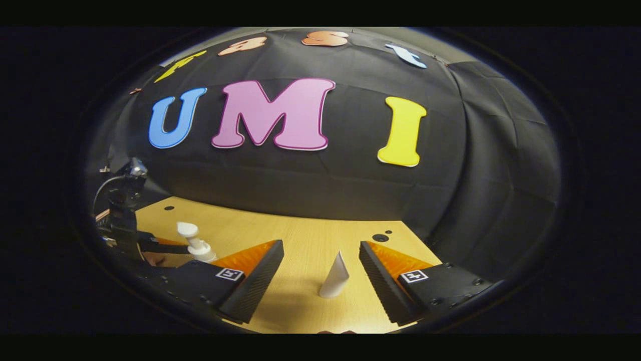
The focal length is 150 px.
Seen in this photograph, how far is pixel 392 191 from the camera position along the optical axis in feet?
1.71

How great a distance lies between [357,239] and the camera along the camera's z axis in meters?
0.45

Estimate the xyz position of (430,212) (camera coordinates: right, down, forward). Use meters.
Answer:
(0.539, 0.112, 0.581)

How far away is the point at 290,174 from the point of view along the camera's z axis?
483 mm

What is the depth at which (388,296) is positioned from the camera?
0.202ft

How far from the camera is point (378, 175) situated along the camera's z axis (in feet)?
1.62

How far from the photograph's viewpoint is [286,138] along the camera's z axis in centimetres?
42.1

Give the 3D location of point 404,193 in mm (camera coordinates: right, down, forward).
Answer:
(327, 3, 528)

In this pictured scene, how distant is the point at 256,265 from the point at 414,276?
10.8 cm

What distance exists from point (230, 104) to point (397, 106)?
0.56m

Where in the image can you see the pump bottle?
(195, 243)

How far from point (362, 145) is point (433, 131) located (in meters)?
0.33

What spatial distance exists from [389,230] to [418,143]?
1.275 ft

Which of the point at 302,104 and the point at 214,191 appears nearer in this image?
the point at 302,104

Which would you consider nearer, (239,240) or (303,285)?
(303,285)

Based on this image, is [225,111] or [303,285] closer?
[303,285]

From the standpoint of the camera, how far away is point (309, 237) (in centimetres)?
43.6

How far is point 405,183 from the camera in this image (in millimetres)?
507
